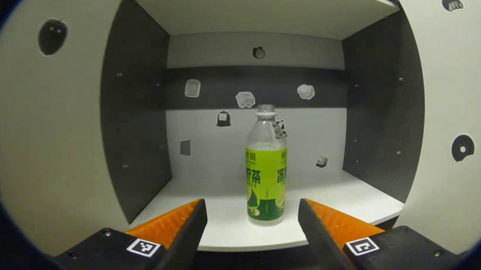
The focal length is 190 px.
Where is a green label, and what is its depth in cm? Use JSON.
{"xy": [265, 161], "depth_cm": 24.0}
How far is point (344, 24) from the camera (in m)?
0.349
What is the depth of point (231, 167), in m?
0.462
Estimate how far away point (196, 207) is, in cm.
13.8
